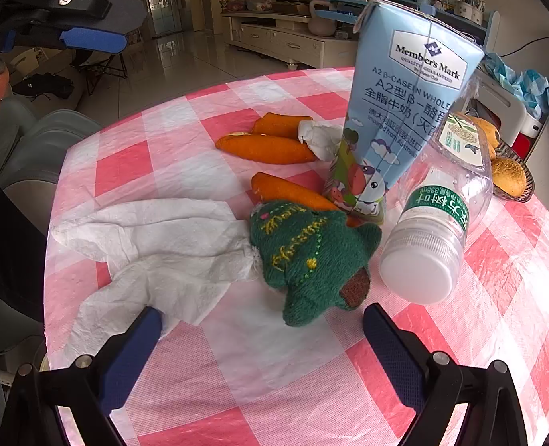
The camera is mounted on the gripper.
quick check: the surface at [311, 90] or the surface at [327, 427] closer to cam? The surface at [327, 427].
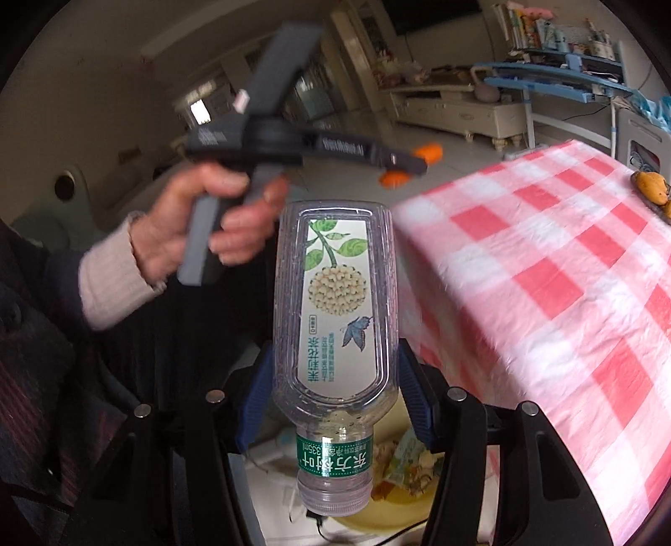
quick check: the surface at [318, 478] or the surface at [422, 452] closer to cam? The surface at [318, 478].
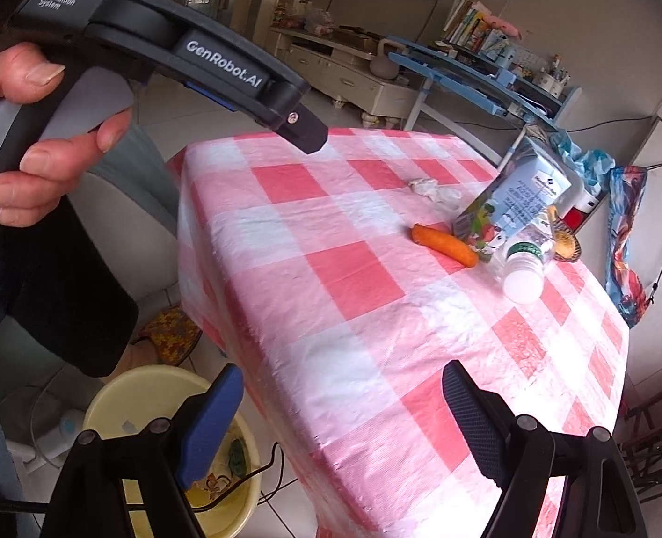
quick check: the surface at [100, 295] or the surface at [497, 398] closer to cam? The surface at [497, 398].
